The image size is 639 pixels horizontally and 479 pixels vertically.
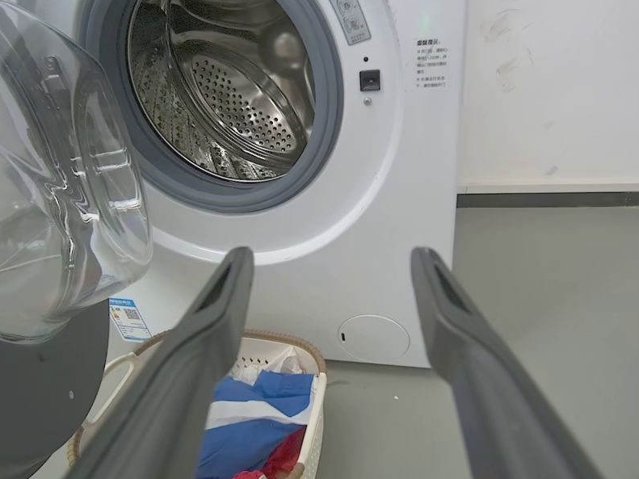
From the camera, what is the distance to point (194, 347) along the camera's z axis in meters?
0.081

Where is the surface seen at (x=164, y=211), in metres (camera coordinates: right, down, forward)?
(-0.234, -0.043, 0.600)

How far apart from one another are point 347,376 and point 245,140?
0.563m

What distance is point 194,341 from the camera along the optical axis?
0.082m

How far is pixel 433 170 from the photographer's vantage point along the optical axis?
17.93 inches

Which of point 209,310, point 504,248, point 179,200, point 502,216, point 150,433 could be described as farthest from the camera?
point 502,216

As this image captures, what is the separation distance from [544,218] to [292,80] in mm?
732

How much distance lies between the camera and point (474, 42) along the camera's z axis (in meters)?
0.900

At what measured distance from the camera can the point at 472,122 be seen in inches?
39.54

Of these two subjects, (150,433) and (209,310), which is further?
(209,310)

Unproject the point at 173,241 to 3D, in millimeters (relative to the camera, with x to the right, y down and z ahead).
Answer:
(-227, 3, 619)

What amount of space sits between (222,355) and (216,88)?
883mm

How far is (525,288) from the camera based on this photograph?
82.1 cm

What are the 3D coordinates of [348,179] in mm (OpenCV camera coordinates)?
(36, -76, 507)

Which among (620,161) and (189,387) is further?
(620,161)

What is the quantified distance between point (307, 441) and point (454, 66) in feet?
1.381

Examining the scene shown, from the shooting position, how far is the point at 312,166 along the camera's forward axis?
1.669 ft

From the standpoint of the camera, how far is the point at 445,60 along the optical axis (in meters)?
0.391

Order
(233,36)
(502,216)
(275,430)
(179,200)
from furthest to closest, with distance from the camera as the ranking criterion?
(502,216) > (233,36) > (179,200) > (275,430)

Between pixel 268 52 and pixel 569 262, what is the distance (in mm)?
788

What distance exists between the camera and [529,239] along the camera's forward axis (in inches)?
37.80

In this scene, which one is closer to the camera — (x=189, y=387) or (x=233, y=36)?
(x=189, y=387)

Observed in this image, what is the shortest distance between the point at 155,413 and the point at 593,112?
1.137m
